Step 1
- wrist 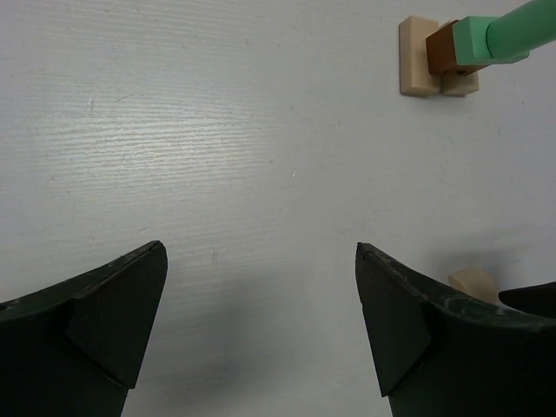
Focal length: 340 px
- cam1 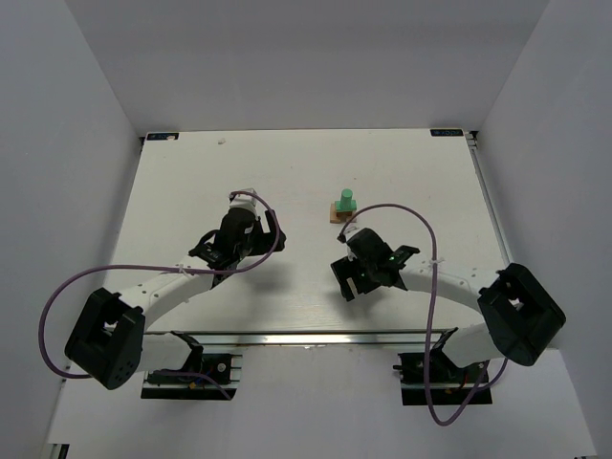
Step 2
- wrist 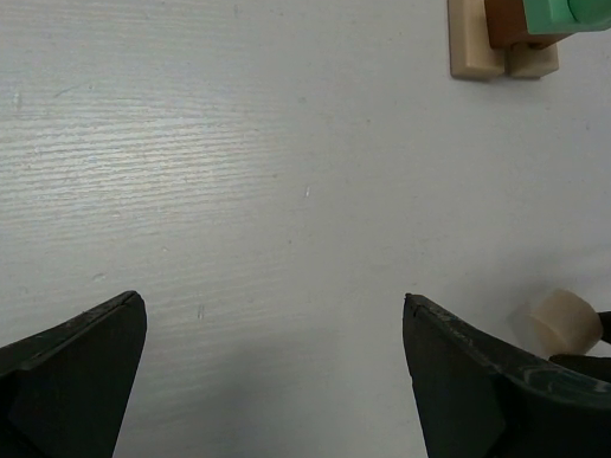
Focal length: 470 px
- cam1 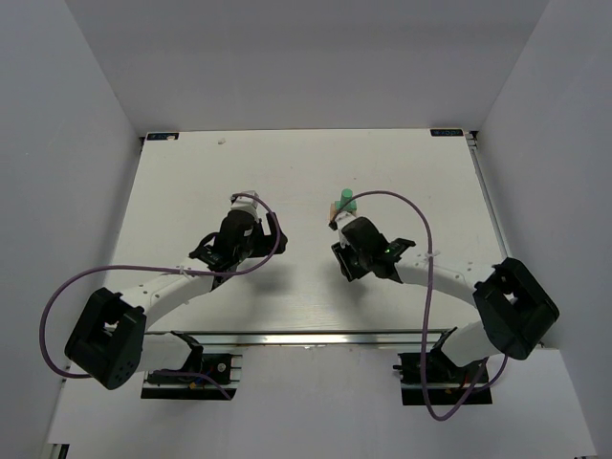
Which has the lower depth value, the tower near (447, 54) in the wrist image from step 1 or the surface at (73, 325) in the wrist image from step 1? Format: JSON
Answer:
{"answer": "surface at (73, 325) in the wrist image from step 1"}
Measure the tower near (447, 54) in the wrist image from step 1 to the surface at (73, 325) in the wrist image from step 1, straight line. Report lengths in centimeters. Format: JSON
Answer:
{"answer_cm": 29.5}
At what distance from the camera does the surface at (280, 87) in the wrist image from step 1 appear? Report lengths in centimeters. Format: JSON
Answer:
{"answer_cm": 24.9}
